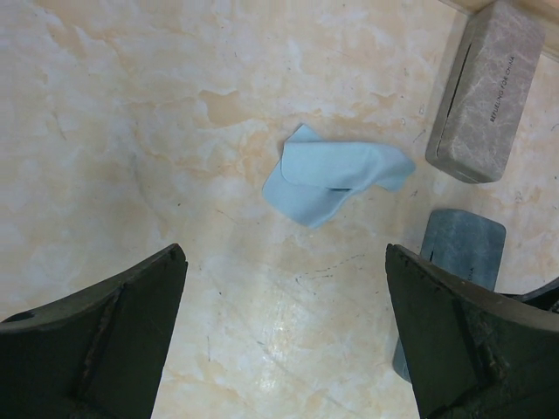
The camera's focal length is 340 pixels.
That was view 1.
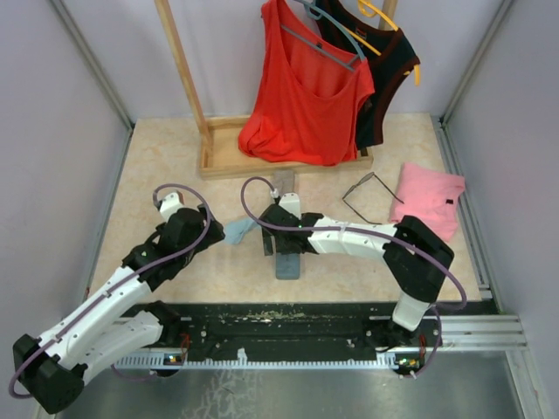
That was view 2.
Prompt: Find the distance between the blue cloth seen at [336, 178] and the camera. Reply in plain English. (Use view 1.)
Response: Estimated at 28.3 cm.

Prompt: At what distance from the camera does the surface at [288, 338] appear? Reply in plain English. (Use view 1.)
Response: 28.4 cm or so.

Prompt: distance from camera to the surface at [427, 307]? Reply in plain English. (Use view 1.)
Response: The camera is 10.5 cm from the surface at [427, 307].

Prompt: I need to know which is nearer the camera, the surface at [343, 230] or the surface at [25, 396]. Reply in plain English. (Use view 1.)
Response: The surface at [25, 396], by the look of it.

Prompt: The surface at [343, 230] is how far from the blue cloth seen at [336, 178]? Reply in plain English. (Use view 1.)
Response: They're about 4.7 cm apart.

